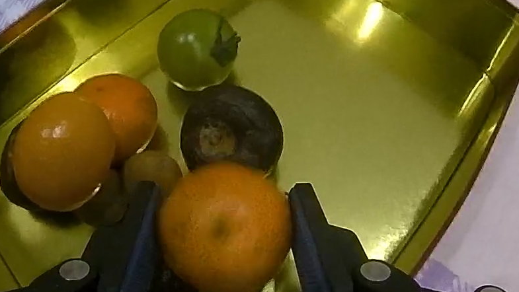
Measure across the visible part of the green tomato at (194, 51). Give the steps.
True size ≈ 3.6 cm
Endpoints: (168, 78), (227, 20)
Size in pixels = √((227 - 168)² + (78 - 20)²) = 83 px
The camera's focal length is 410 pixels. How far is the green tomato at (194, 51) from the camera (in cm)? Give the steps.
Depth = focal length × true size / size in pixels = 410 × 3.6 / 83 = 17.8 cm
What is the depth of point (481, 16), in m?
0.166
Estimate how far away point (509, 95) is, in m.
0.129
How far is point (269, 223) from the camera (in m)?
0.099
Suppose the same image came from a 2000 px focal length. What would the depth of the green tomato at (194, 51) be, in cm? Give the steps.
Depth = focal length × true size / size in pixels = 2000 × 3.6 / 83 = 86.7 cm
